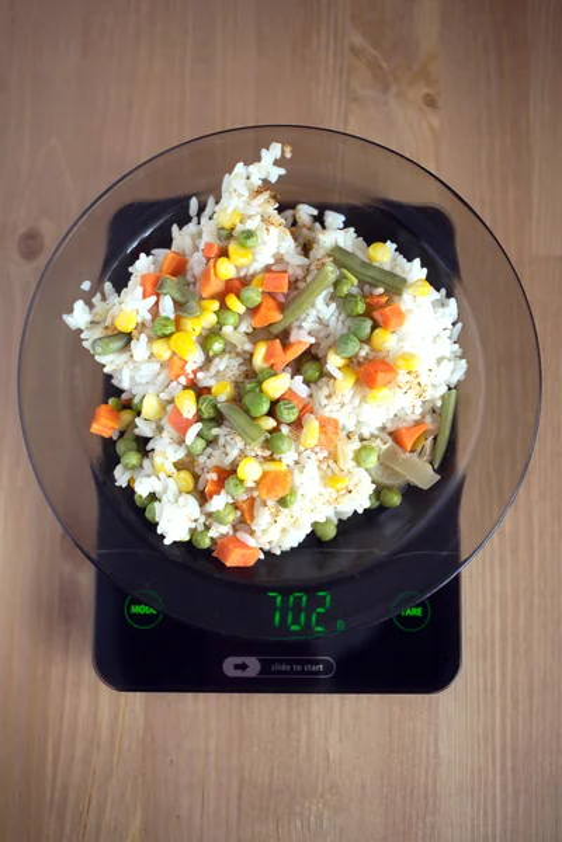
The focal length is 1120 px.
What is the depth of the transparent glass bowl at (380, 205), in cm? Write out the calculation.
Edge pixels: (16, 381), (542, 381)
Actual size ≈ 20.0 cm
Apparent size = 542 - 16 = 526 px
Depth = focal length · actual size / apparent size = 1120 · 20.0 / 526 = 42.6 cm
